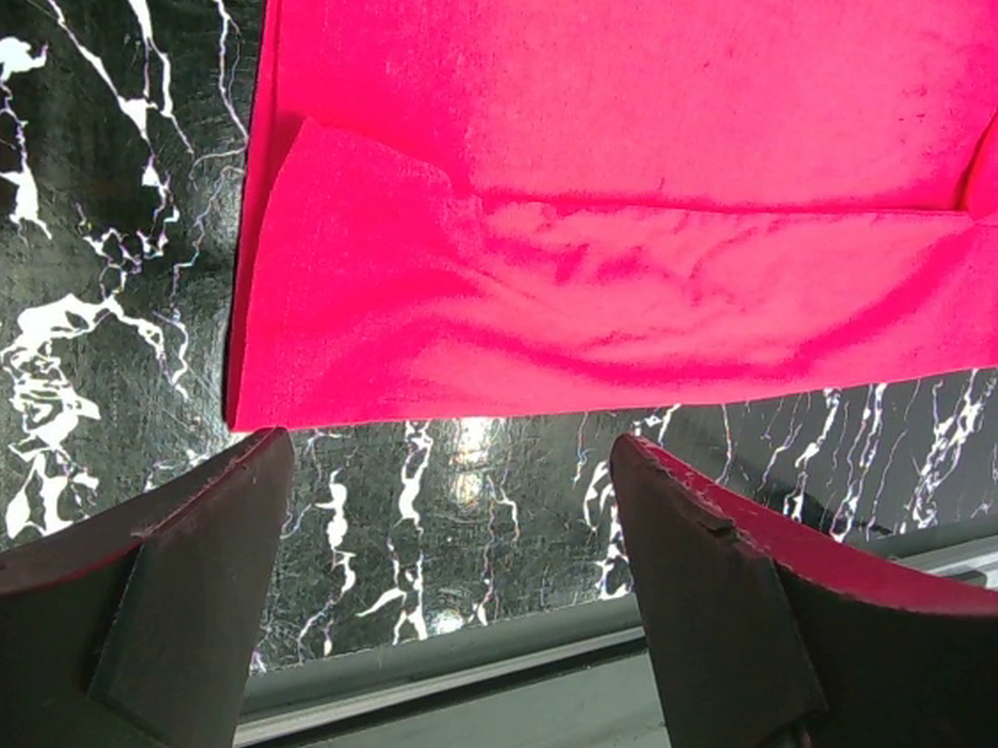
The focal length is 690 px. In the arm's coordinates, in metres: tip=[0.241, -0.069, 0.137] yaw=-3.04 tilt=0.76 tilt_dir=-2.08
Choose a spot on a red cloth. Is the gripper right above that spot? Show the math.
Red cloth: pixel (573, 165)
Going straight down, the gripper lands at: (294, 332)
Gap right in the picture ~ 0.127 m
Gap up in the picture ~ 0.060 m
Picture right, in the arm's axes = (cos(yaw), sin(yaw)) = (cos(-3.04), sin(-3.04)) = (-0.995, -0.101)
Picture up, in the arm's axes = (-sin(yaw), cos(yaw)) = (0.101, -0.995)
Move = gap right * picture right + gap up * picture up = 0.127 * (-0.995, -0.101) + 0.060 * (0.101, -0.995) = (-0.120, -0.073) m
Target = tip + move = (0.241, -0.069) + (-0.120, -0.073) = (0.121, -0.142) m
Length of the move = sqrt((-0.120)**2 + (-0.073)**2) = 0.140 m
Lined up (within 0.02 m)? 0.140 >= 0.02, so no
